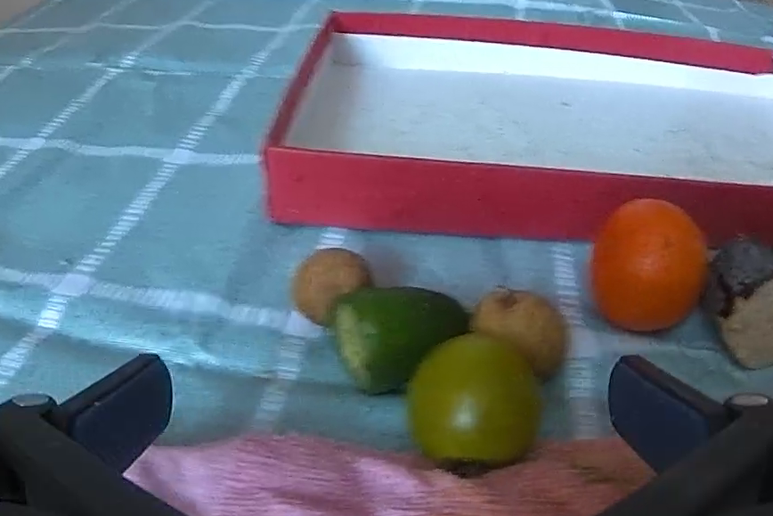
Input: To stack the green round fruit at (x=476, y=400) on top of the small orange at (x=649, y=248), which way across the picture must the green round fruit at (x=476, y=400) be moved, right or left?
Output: right
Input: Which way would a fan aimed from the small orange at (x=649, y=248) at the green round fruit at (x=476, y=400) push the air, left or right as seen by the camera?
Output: left
